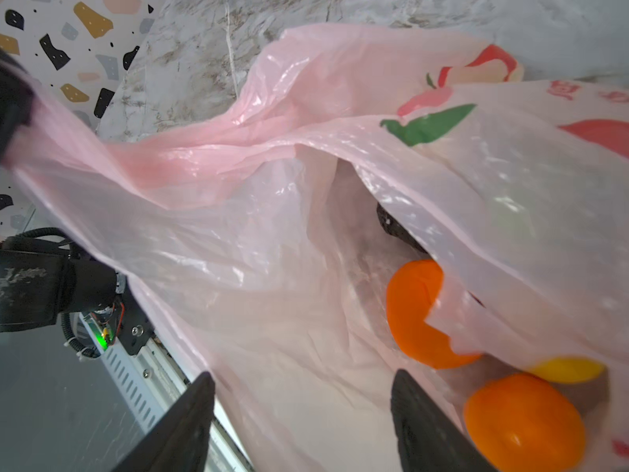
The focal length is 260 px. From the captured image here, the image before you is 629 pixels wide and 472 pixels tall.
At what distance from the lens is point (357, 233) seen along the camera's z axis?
0.869ft

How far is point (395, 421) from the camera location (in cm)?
9.4

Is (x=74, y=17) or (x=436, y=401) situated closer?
(x=436, y=401)

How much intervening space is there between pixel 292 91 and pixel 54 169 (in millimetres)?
111

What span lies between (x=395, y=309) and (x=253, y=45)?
0.36 meters

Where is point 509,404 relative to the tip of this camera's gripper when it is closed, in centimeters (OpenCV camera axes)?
(12.0, 4.4, 6.8)

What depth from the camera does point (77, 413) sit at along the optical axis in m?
0.35

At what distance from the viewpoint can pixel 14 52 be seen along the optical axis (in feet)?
1.28

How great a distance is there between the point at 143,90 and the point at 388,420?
21.59 inches

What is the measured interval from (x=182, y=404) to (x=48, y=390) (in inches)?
20.04

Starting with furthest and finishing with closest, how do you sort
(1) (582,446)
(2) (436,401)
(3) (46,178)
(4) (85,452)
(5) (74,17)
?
(5) (74,17) → (4) (85,452) → (2) (436,401) → (1) (582,446) → (3) (46,178)

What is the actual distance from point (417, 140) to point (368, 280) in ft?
0.53

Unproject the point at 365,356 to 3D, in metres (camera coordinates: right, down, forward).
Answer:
(0.044, 0.099, 0.236)

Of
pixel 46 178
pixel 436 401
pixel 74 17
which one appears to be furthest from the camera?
pixel 74 17

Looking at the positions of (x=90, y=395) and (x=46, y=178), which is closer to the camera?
(x=46, y=178)

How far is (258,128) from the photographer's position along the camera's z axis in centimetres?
14.1

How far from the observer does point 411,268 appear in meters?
0.19

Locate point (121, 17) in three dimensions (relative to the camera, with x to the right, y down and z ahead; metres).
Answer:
(-0.355, -0.373, 0.465)

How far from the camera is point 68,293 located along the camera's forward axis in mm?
298

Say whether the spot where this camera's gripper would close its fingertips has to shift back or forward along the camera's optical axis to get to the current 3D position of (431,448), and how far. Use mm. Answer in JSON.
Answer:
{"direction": "back", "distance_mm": 26}

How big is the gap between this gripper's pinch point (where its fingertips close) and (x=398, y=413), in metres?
0.03

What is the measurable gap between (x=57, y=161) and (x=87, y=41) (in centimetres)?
56.2

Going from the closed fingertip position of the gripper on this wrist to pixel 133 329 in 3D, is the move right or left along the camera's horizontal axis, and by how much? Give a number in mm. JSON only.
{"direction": "left", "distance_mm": 231}

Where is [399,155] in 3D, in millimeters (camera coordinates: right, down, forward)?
(34, -31, 109)

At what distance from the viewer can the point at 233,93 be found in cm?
35.5

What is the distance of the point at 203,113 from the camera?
368mm

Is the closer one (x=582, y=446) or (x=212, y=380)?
(x=212, y=380)
